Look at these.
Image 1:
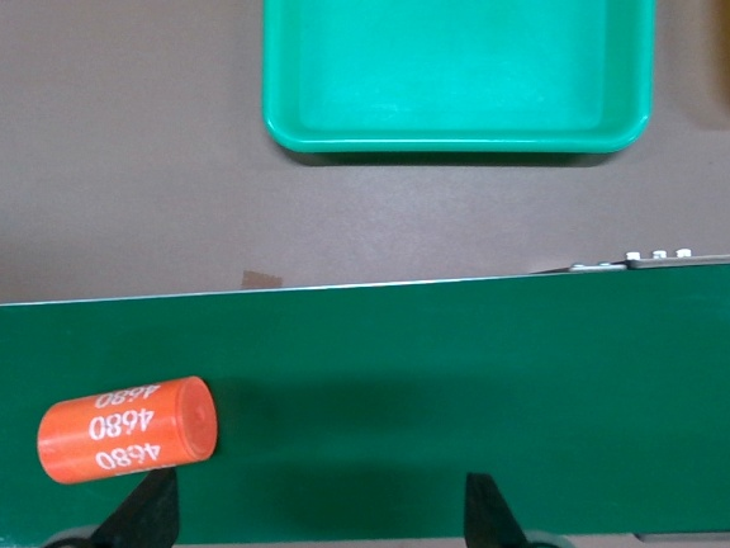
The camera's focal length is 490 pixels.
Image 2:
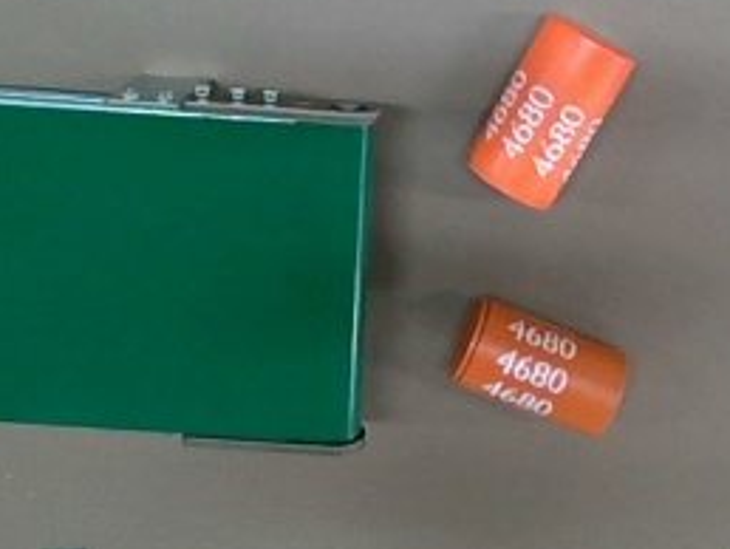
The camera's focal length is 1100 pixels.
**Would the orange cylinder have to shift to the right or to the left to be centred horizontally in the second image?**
left

